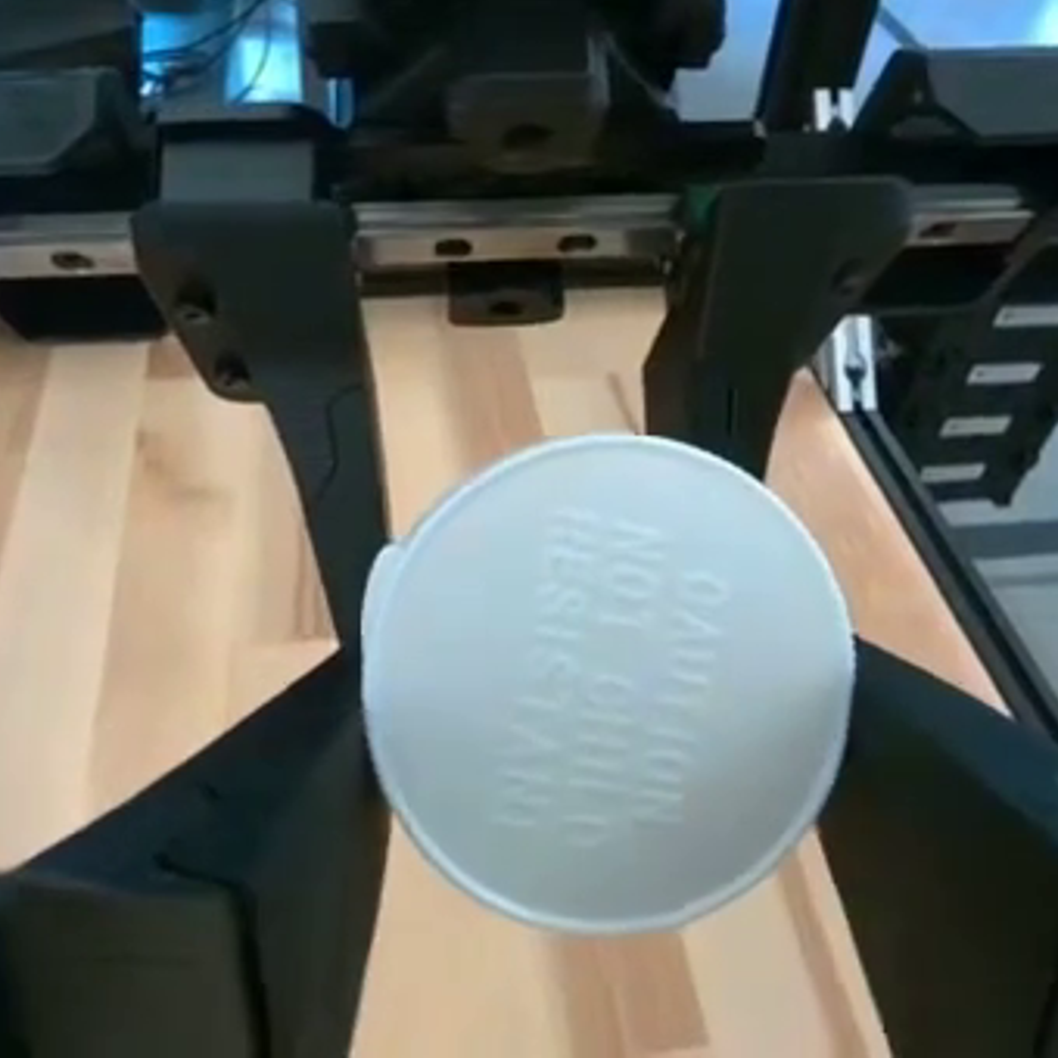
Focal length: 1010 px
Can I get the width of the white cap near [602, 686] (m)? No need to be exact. 0.04 metres.
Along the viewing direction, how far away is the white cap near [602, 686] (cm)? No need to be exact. 9 centimetres.
